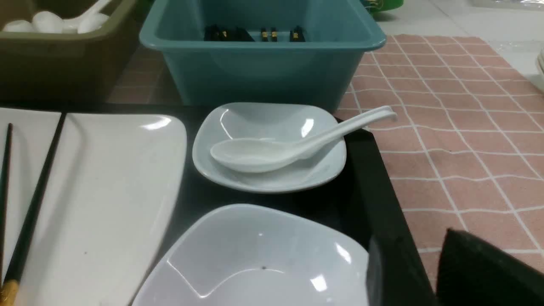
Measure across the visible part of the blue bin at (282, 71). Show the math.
True span ≈ 18.3 cm
Opposite edges: (163, 55), (362, 55)
Span in the image = 362 - 163 = 199 px
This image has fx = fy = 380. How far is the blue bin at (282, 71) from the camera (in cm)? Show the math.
Depth = focal length * true span / span in the image = 380 * 18.3 / 199 = 34.9 cm
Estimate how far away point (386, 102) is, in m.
0.460
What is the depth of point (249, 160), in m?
0.348
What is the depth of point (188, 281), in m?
0.241
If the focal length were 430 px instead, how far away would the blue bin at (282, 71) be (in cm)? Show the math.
Depth = focal length * true span / span in the image = 430 * 18.3 / 199 = 39.5 cm
